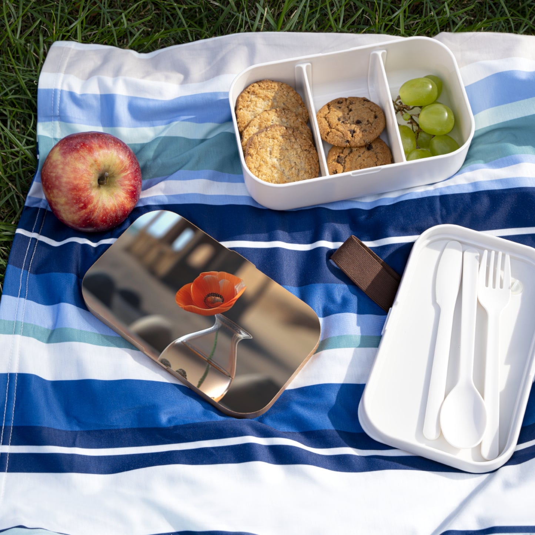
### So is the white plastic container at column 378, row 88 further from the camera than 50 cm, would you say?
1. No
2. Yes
2

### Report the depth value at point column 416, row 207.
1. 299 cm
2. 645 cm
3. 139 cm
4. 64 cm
4

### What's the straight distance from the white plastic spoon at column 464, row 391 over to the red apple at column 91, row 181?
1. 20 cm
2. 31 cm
2

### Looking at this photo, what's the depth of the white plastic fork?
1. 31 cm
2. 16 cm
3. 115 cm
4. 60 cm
4

